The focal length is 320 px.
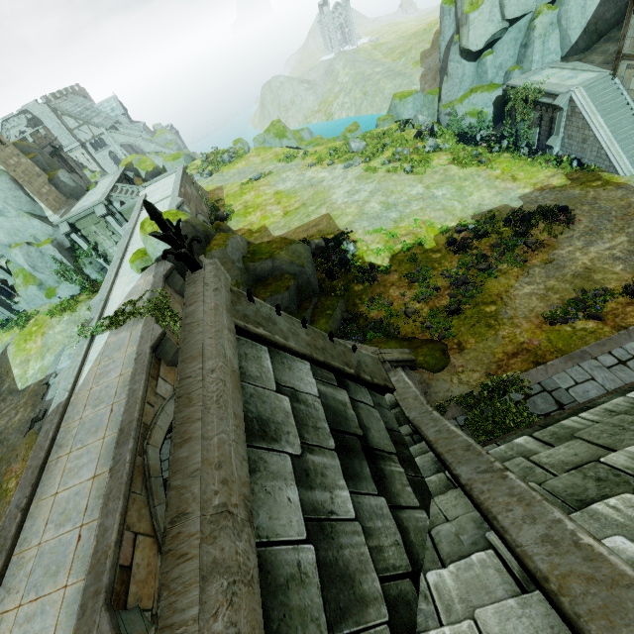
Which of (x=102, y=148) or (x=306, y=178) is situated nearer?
(x=306, y=178)

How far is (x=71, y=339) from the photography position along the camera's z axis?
25.5 metres

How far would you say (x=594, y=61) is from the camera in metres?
20.4

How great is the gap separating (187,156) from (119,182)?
16089 mm

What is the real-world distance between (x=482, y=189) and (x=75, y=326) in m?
33.0

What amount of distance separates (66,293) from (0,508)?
17017 mm

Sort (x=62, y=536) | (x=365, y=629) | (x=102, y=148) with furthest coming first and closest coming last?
(x=102, y=148) > (x=62, y=536) > (x=365, y=629)

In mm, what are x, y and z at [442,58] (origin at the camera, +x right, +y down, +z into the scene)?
(12347, -25427, 31234)

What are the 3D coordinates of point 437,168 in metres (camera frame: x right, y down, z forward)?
(9.08, -11.17, 23.91)

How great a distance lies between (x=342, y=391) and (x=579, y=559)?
2.73 meters

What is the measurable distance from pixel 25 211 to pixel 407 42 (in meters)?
70.2

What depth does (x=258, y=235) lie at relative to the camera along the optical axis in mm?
26094

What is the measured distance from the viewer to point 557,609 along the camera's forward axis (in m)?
2.16

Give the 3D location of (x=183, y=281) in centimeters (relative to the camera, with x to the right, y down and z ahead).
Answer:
(-734, -194, 1745)

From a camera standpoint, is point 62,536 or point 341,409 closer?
point 341,409

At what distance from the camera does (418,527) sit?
3.53m

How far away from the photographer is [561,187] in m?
19.5

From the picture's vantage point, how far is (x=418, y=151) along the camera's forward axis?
26.2 meters

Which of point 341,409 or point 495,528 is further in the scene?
point 341,409

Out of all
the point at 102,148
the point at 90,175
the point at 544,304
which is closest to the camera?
the point at 544,304

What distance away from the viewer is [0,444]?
21.2 metres

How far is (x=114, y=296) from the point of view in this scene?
1695cm

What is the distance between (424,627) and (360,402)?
7.99ft
